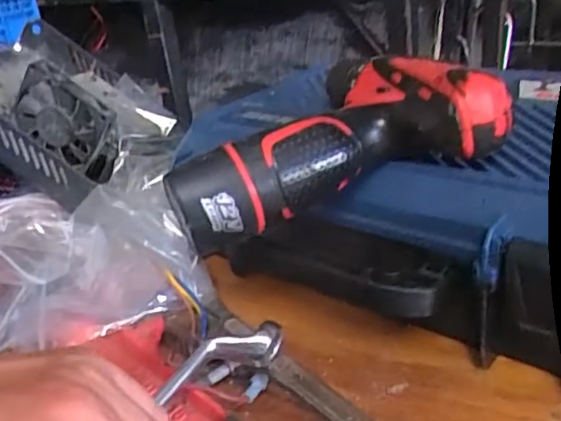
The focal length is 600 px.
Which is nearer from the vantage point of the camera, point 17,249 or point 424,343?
point 424,343

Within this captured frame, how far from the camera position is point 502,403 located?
12.45 inches

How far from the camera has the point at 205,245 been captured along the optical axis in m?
0.322

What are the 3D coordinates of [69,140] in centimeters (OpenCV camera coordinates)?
(-18.1, -6.0, 51.5)

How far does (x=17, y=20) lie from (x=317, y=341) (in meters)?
0.655

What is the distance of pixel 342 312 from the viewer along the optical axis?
0.402 meters

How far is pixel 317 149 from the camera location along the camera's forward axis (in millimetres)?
318

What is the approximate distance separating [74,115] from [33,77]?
44 mm

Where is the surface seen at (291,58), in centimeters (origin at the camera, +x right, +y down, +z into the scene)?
(2.0, -27.9, 110.8)

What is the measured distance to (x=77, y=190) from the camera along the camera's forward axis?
1.583 feet

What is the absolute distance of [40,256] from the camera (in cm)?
45.8

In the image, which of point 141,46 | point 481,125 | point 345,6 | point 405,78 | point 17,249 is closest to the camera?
point 481,125

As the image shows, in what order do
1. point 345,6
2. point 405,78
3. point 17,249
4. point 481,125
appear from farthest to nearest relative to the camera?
point 345,6
point 17,249
point 405,78
point 481,125

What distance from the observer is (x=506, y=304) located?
30.4 cm

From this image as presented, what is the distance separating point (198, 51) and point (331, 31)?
257mm

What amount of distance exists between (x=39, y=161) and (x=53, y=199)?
3.3cm

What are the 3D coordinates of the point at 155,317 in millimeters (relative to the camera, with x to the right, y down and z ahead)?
(-77, 66, 372)

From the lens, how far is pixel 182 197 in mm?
306

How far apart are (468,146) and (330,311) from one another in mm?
151

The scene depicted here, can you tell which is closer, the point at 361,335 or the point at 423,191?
the point at 423,191

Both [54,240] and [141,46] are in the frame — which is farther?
[141,46]

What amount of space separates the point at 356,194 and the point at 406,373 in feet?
0.356

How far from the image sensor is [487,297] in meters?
0.306
